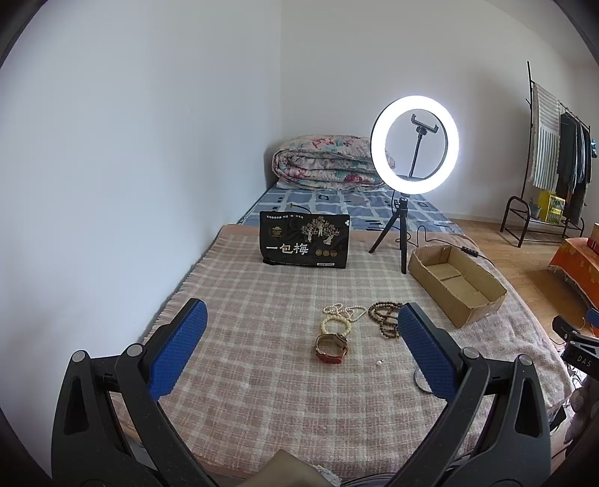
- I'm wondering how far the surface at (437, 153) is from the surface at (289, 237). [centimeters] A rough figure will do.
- Somewhere around 174 cm.
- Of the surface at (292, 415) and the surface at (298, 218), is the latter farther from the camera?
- Yes
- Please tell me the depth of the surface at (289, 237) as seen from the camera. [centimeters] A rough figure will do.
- I'd say 61 cm.
